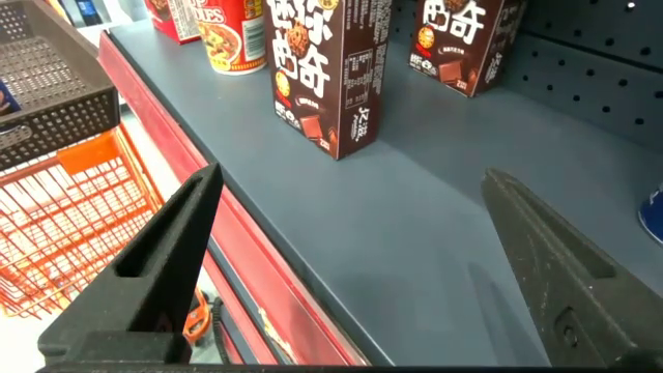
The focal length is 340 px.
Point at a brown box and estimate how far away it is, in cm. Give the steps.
Pixel: (466, 29)
Edge pixels: (414, 35), (508, 50)
Size in pixels = sqrt((508 - 414)^2 + (50 - 35)^2) = 95 px
Actual size: about 9.6 cm
Distance from the camera = focal length * actual size / size in pixels = 340 * 9.6 / 95 = 34.4 cm
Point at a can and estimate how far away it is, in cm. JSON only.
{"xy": [229, 19], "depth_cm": 34.8}
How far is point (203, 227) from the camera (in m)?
0.11
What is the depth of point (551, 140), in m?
0.31
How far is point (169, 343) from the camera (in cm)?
6.2
